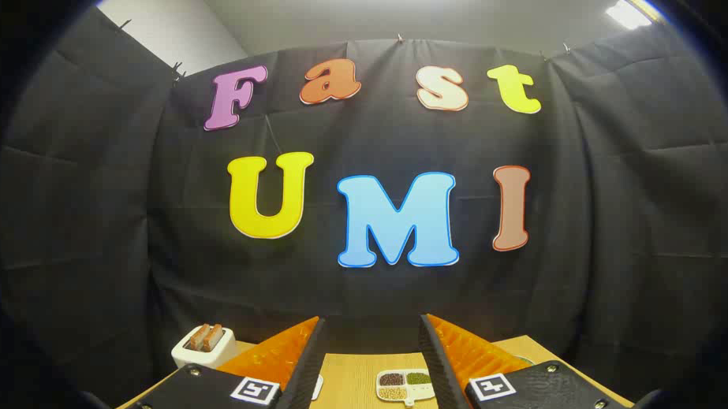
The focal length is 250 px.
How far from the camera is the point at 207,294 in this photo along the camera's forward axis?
64.5 centimetres

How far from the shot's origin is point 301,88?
69.0cm

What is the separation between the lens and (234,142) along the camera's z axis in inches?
26.45

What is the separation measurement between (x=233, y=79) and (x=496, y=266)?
1099 millimetres

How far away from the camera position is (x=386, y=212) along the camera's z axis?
2.155ft

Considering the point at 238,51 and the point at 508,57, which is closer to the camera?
the point at 508,57

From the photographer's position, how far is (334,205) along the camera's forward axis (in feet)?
2.173

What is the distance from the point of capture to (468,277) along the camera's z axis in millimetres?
650

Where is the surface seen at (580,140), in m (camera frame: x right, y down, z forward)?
(0.735, -0.263, 0.602)

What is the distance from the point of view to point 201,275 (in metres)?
0.647

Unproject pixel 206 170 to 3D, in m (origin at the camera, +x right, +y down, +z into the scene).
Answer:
(-0.485, -0.123, 0.665)

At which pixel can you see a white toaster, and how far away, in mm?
[204,348], 369 mm

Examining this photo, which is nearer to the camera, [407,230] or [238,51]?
[407,230]

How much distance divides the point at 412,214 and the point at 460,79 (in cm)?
53.0

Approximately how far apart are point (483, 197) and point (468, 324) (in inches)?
17.54

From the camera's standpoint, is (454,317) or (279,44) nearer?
(454,317)

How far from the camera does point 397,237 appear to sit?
2.140 ft

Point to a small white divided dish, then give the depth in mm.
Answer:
(406,385), 469 mm

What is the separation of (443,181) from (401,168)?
0.402 feet
